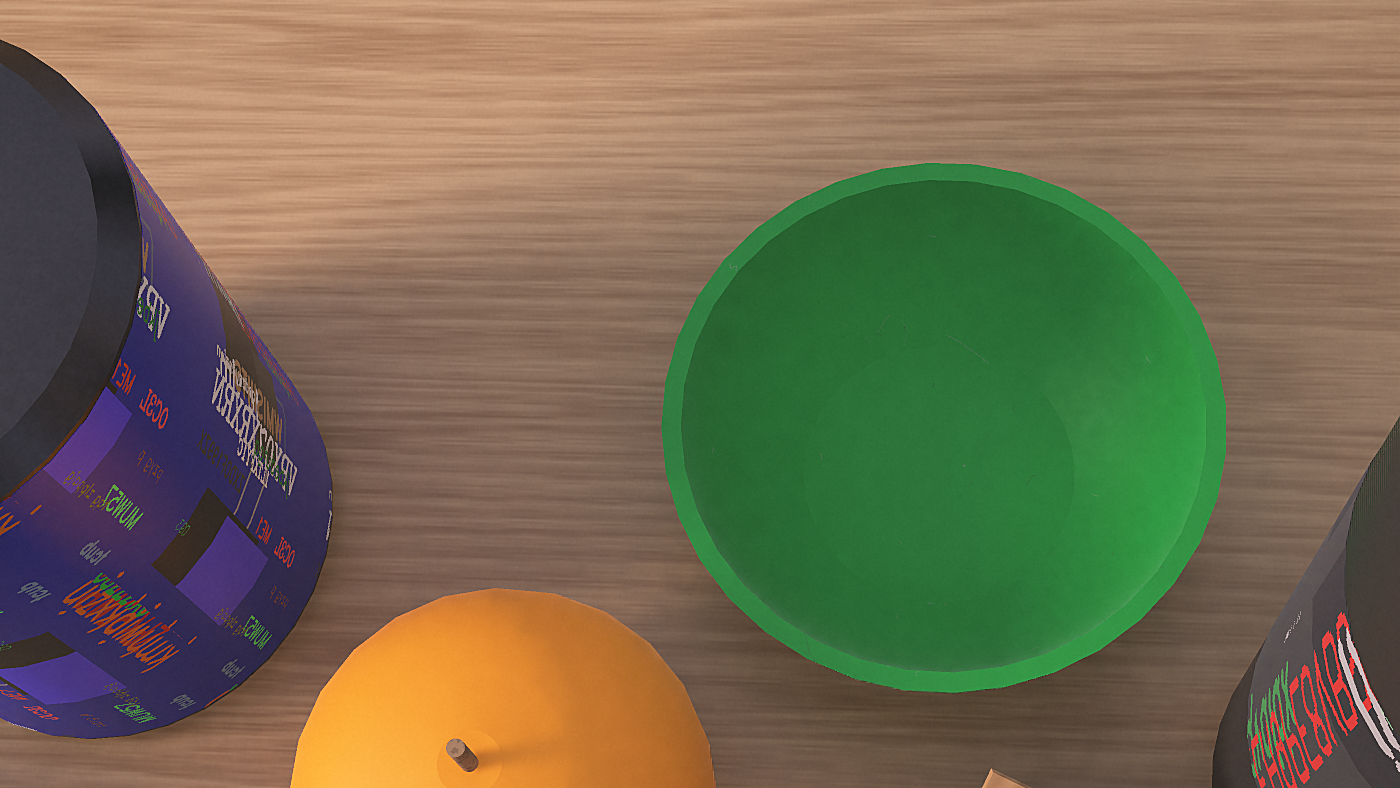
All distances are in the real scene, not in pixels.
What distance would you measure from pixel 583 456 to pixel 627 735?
0.078m

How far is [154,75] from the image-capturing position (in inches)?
16.29

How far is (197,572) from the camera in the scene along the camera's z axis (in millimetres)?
327

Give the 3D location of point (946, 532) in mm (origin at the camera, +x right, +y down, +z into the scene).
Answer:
(40, 22, 367)

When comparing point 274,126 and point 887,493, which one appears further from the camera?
point 274,126

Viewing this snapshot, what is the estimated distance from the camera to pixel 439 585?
375mm

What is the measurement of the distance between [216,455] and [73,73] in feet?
0.420

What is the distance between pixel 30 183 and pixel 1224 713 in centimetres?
19.7

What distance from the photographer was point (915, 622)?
1.179ft

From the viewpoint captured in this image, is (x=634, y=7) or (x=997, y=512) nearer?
(x=997, y=512)

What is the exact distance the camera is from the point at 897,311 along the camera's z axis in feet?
1.237

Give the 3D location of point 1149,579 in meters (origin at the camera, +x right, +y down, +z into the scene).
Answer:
(0.066, 0.027, 0.334)

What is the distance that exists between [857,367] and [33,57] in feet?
0.478

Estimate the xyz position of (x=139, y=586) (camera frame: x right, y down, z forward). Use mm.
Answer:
(-78, 27, 316)

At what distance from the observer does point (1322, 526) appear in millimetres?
366

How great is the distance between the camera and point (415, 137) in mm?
405

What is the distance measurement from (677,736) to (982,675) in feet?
0.152

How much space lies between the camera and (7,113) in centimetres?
28.6

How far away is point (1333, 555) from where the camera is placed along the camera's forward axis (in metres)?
0.256

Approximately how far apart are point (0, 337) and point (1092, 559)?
6.75 inches
